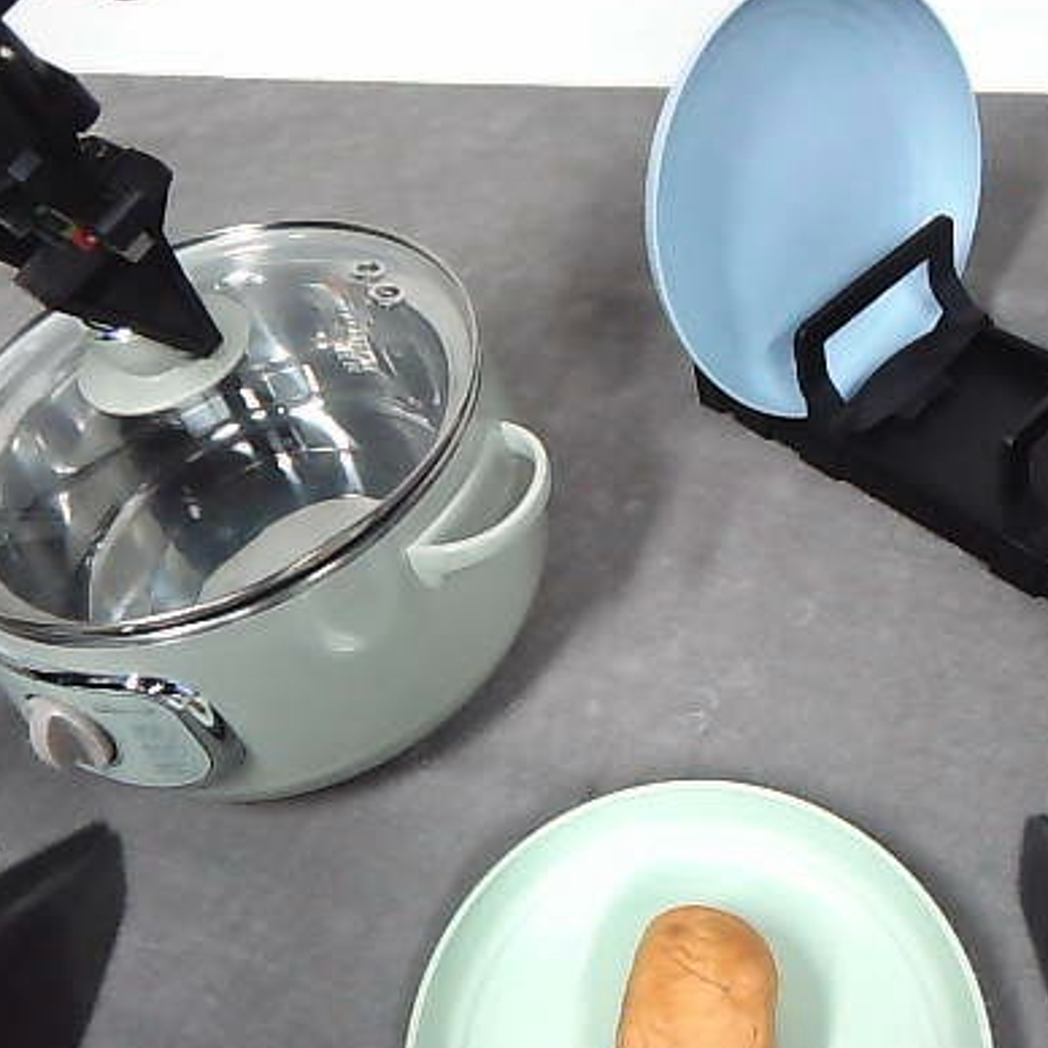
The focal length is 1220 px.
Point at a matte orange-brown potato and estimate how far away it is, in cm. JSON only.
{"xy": [695, 1043], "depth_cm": 39.1}
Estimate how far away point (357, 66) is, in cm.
93.7
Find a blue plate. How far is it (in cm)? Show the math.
Position in the image: (822, 125)
Edge pixels: (668, 307), (949, 41)
Span in pixels = √((949 - 668)² + (307 - 41)²) = 387 px
Real span ≈ 18.8 cm
Distance from the camera = focal length · real span / span in pixels = 1220 · 18.8 / 387 = 59.3 cm
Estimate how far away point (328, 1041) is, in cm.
47.0
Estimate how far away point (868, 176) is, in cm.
59.4
